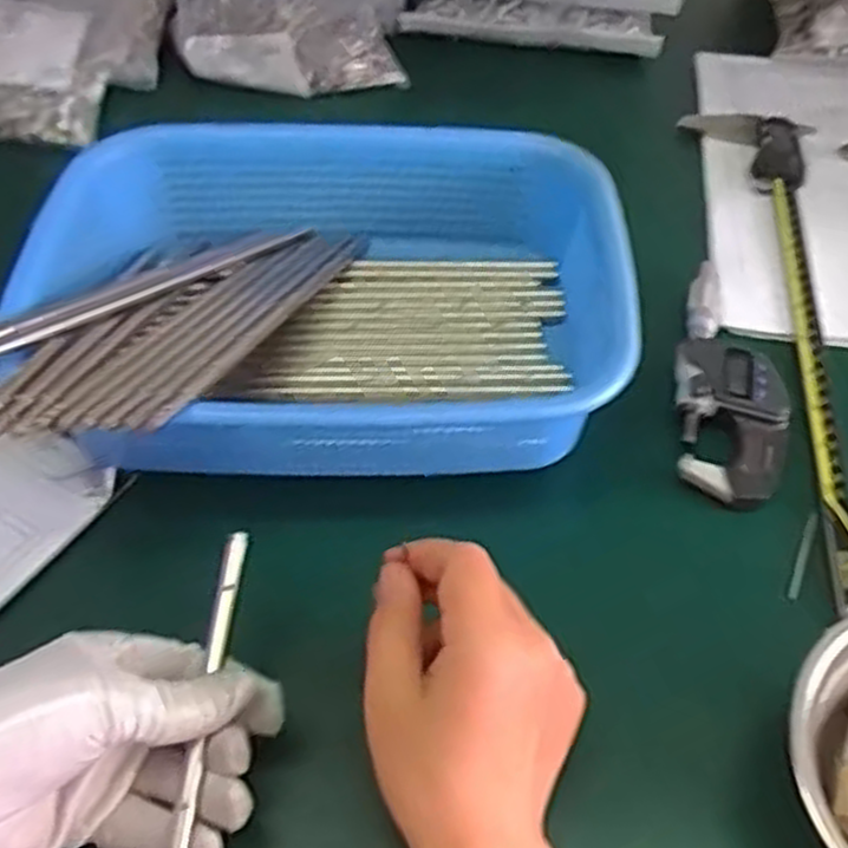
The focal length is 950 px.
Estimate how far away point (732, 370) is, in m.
0.494
